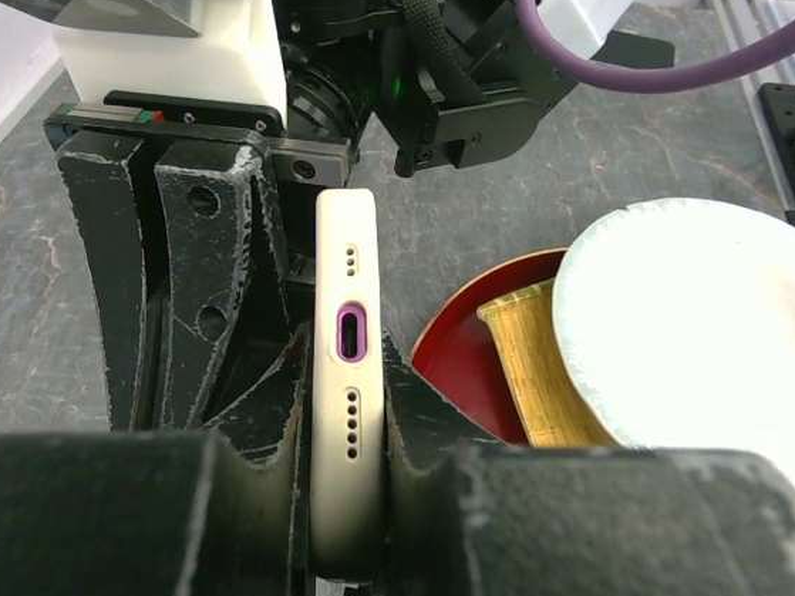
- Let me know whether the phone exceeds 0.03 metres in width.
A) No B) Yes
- A
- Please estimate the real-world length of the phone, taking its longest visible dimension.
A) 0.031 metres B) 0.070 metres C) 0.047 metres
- B
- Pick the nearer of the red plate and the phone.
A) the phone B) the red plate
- A
